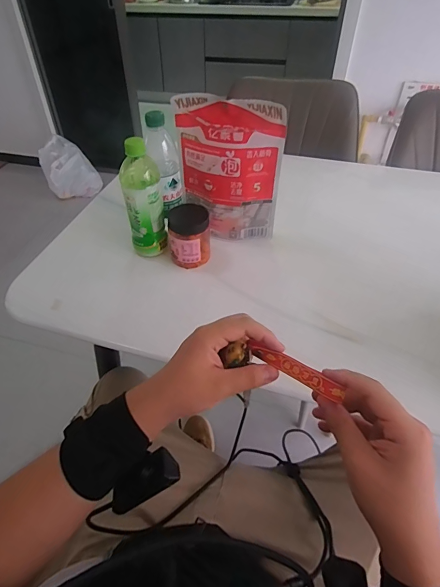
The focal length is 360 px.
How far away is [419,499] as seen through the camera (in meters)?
0.294

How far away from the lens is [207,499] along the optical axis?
21.62 inches

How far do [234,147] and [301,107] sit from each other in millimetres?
584

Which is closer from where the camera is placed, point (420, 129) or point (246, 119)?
point (246, 119)

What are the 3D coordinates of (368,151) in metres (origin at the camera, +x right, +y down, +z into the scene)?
(0.782, -0.759, 1.848)

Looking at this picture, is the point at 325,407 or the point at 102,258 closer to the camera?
the point at 325,407

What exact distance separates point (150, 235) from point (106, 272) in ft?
0.365

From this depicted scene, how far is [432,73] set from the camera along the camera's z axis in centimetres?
170.4

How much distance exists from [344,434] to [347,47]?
1872 millimetres

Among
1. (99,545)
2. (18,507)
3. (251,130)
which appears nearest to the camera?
(18,507)

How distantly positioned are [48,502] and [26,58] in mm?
2346

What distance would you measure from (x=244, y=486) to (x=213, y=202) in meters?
0.453

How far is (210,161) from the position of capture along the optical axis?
582 millimetres

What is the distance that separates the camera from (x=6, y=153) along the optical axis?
224.6cm

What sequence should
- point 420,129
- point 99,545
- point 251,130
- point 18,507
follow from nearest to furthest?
1. point 18,507
2. point 99,545
3. point 251,130
4. point 420,129

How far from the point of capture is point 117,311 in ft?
2.069

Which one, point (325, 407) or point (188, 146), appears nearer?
point (325, 407)

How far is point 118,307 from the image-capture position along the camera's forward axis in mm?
633

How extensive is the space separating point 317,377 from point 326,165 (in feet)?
2.718

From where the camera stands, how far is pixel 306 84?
96.5cm

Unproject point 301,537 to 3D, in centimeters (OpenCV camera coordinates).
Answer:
(10.4, 30.9, 51.1)

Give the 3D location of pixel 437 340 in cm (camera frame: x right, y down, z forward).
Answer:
(32.1, 6.4, 55.4)

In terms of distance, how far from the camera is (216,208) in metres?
0.648
